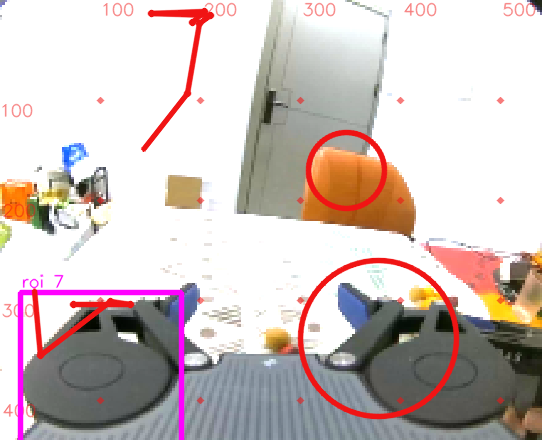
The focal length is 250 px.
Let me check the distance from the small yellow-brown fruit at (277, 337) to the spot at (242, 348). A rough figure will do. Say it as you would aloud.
four centimetres

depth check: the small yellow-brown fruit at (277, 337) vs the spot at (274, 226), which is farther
the spot at (274, 226)

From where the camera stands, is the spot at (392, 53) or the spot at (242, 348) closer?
the spot at (242, 348)

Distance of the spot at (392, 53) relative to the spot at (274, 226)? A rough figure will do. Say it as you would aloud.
one hundred seventy-two centimetres

